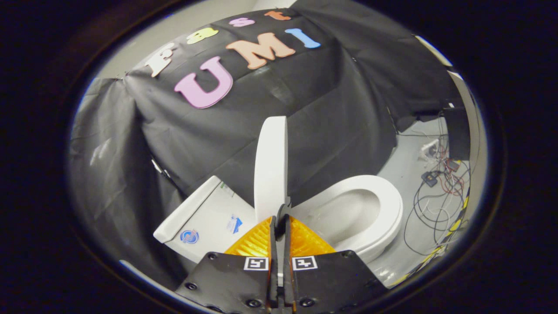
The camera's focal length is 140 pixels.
Next, the distance between the surface at (314, 243) and the surface at (338, 117). Use centimetres.
85.0
Next, the distance between the surface at (177, 103) and the surface at (362, 103). Use centimetres.
116.6
Next, the distance between the surface at (238, 154) and the surface at (175, 192). Use centimetres.
40.1
How much distance separates the camera from the surface at (382, 124)? Use centimetres.
84.5
how much deeper in the frame is the surface at (175, 192) than the surface at (314, 243)
Use centimetres.
44.8
